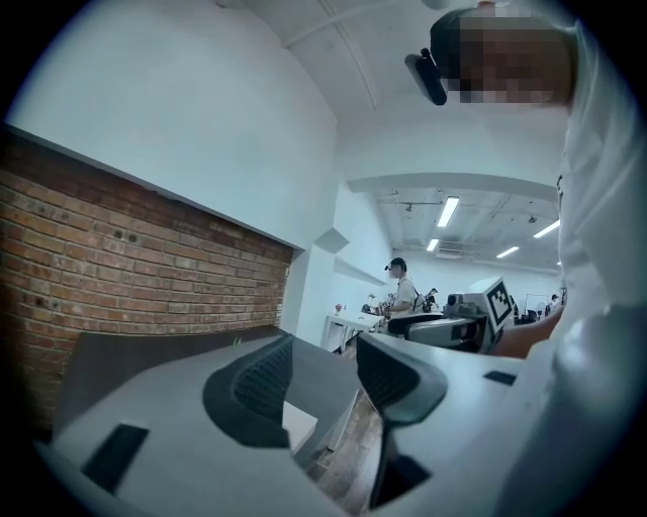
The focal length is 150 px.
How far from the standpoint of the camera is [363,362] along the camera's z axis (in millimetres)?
100

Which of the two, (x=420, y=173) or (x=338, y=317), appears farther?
(x=338, y=317)

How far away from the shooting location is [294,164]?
102.4 centimetres

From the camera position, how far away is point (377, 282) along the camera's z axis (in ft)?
13.00

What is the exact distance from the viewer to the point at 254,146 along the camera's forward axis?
727 mm

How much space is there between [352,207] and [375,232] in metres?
1.89

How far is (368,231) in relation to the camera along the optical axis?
275.9 centimetres

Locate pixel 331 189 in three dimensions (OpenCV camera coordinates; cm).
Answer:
(6.5, -60.0, 125.0)

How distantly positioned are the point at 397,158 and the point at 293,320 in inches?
64.67

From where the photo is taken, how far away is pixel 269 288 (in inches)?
44.25

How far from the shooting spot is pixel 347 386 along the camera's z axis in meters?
0.57

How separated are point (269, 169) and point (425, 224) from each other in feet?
13.73

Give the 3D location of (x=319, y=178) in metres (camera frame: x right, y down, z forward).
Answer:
(-0.033, -0.746, 1.315)

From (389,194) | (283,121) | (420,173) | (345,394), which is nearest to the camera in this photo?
(345,394)

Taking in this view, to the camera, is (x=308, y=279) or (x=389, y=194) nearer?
(x=308, y=279)

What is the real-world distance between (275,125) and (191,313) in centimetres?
127.1

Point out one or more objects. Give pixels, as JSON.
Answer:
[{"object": "folder", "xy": [298, 425]}]

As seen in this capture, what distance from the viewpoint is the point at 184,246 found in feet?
2.00
